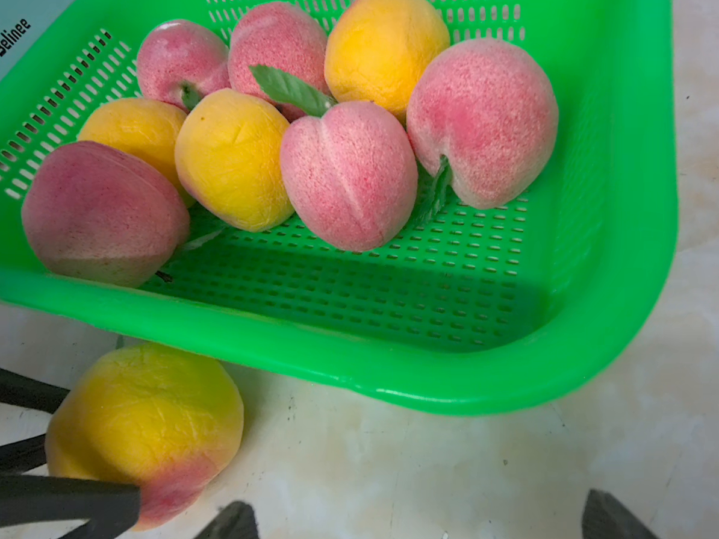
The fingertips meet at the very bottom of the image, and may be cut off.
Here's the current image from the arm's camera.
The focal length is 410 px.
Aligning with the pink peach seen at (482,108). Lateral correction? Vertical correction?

The move is 0.028 m to the right and 0.075 m up.

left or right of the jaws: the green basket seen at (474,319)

Easy: right.

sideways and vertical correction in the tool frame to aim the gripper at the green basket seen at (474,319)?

In the end effector's frame, pointing the fingers straight at the green basket seen at (474,319) calls for a shift of 0.028 m to the right and 0.023 m down.

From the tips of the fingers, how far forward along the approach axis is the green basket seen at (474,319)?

The green basket seen at (474,319) is 0.129 m ahead.

